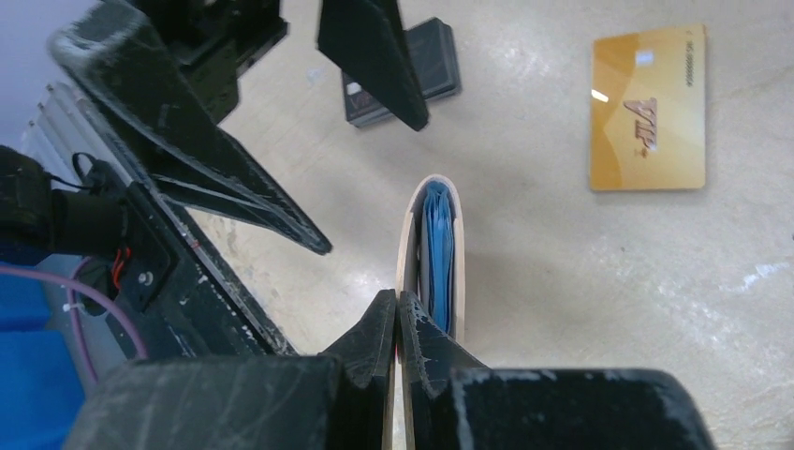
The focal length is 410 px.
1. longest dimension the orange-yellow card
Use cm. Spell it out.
nine centimetres
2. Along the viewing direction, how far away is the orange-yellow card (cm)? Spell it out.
twenty-two centimetres
